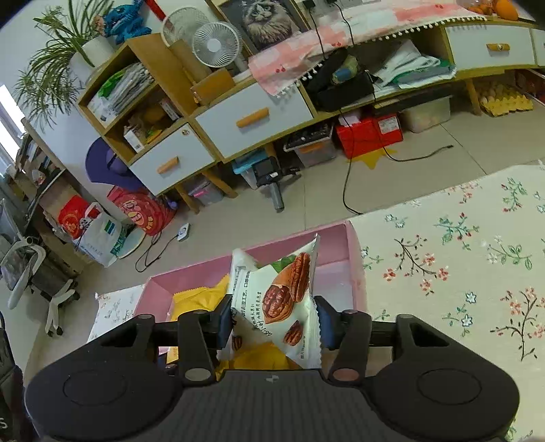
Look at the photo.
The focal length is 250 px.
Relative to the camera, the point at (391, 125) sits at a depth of 0.740 metres.
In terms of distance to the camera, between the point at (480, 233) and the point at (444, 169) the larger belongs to the point at (444, 169).
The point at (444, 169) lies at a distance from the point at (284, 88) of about 0.546 metres.
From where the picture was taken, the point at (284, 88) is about 0.683 metres away.
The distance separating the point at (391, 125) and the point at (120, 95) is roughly 0.974 metres.
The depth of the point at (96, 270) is 1.549 metres.
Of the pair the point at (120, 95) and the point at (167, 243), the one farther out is the point at (167, 243).
